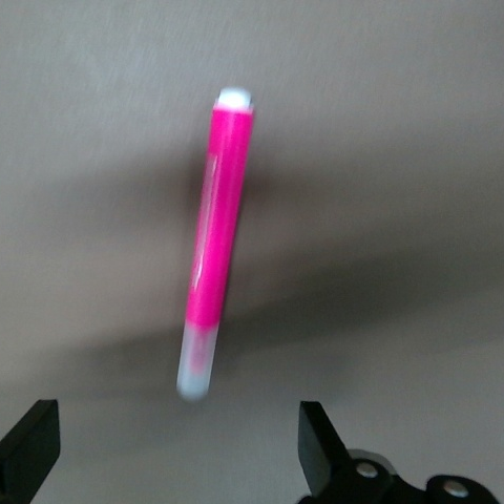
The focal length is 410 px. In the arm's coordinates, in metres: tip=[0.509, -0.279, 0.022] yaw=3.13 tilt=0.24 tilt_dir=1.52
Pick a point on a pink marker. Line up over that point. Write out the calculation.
Pink marker: pixel (231, 112)
Spot straight below the gripper: (183, 380)
Error right in the picture ≈ 0.021 m
Error up in the picture ≈ 0.113 m
Picture right, in the arm's axes = (cos(yaw), sin(yaw)) = (cos(3.13), sin(3.13)) = (-1.000, 0.012)
Picture up, in the arm's axes = (-sin(yaw), cos(yaw)) = (-0.012, -1.000)
Move = error right × picture right + error up × picture up = 0.021 × (-1.000, 0.012) + 0.113 × (-0.012, -1.000) = (-0.022, -0.113) m
Goal = tip + move = (0.509, -0.279) + (-0.022, -0.113) = (0.487, -0.392) m
Distance to move = √((-0.022)² + (-0.113)²) = 0.115 m
Already lined up (within 0.02 m)? 0.115 ≥ 0.02, so no
